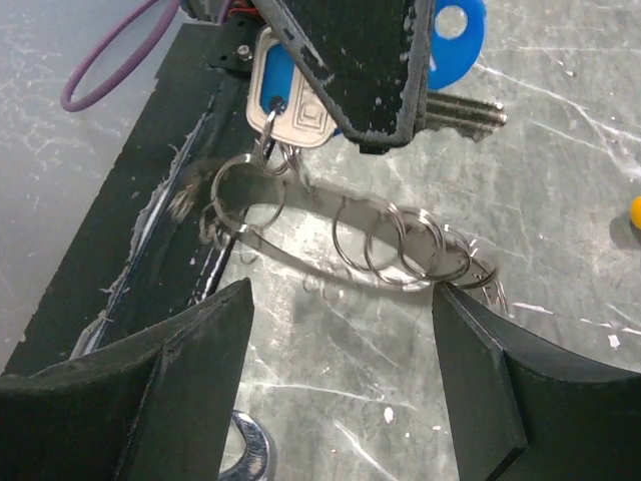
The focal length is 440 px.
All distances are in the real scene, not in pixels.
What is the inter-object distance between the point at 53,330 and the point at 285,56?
30.1cm

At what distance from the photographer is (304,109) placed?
9.1 cm

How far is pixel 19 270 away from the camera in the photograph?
0.338 metres

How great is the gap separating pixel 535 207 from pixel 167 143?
0.283m

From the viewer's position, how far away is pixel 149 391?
8.0cm

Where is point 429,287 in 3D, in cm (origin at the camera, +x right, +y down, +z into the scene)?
(7.1, 3.0, 27.9)

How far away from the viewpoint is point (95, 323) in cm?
30.8

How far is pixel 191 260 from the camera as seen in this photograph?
0.318 metres

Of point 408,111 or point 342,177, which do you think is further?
point 342,177

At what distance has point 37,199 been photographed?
0.361 metres

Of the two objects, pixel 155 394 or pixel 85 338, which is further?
pixel 85 338

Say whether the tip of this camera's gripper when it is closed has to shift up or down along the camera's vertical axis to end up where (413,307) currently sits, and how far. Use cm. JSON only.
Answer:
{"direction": "down", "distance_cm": 2.5}

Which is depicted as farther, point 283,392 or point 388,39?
point 283,392

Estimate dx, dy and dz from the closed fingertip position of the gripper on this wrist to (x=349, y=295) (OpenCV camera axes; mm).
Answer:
(12, 18, 138)

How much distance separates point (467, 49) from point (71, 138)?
0.380 meters

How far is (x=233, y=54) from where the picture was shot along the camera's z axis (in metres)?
0.376

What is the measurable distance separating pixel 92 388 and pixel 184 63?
1.229ft

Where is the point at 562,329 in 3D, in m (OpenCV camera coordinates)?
(0.148, 0.054, 0.253)

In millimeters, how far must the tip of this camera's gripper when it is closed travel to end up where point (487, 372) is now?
71

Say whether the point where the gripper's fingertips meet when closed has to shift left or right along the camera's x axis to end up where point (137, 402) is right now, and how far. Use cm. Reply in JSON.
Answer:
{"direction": "left", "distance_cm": 3.8}

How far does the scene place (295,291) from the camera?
29.6 cm

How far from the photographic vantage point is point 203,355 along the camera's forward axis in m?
0.105

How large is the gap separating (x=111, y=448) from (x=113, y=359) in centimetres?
2.5

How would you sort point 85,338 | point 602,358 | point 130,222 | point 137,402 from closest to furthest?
point 137,402 < point 602,358 < point 85,338 < point 130,222

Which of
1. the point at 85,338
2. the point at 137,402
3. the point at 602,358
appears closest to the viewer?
the point at 137,402

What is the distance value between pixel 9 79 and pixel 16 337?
0.824ft

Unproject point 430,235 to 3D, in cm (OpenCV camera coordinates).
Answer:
(7.5, -0.3, 29.2)
